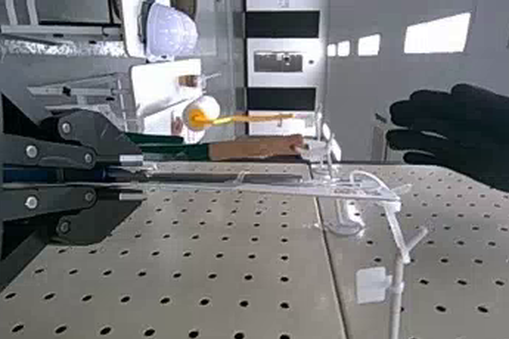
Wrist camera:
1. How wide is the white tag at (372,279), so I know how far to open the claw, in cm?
It's about 1.5 centimeters across.
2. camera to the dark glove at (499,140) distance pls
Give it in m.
Its depth is about 0.263 meters.
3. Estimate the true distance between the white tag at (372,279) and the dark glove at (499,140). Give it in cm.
My estimate is 20.0 centimeters.
